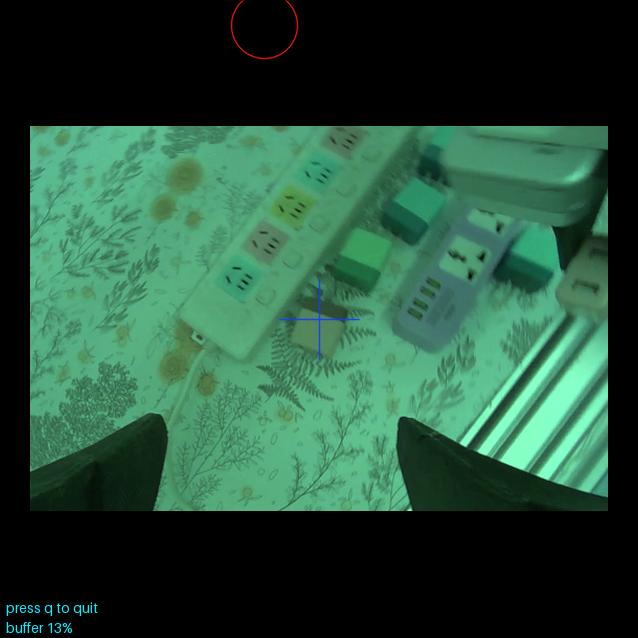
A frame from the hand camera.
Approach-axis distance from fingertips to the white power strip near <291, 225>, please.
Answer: 10.5 inches
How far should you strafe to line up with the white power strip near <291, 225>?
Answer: right 0.4 inches
